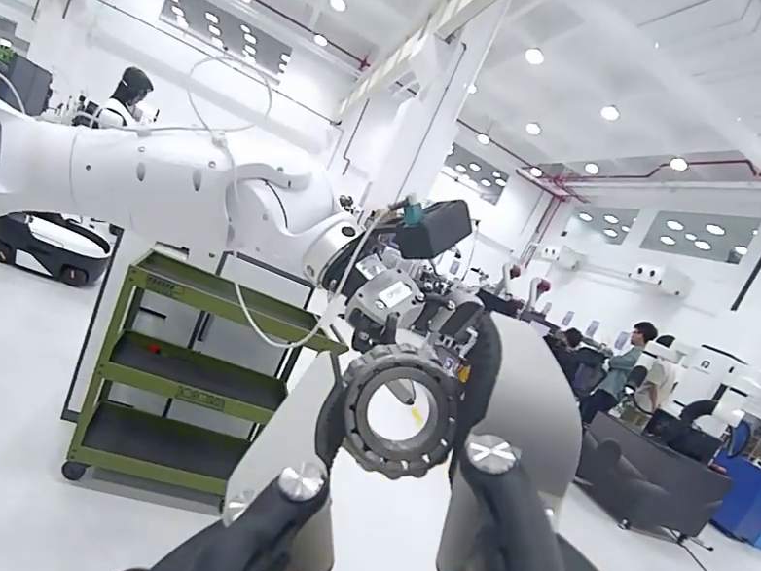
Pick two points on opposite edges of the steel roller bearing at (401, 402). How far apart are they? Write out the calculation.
Physical size ≈ 3.4 cm
Edge pixels: (401, 345), (401, 476)
Size in the image = 476 - 345 = 131 px
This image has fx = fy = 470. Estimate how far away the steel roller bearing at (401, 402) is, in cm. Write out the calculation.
Depth = focal length * physical size / size in the image = 470 * 3.4 / 131 = 12.2 cm
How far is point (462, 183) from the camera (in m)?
6.378
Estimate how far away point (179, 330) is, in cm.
172.7
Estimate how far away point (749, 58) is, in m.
3.248
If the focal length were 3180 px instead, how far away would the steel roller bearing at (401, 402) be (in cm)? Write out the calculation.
Depth = focal length * physical size / size in the image = 3180 * 3.4 / 131 = 82.5 cm
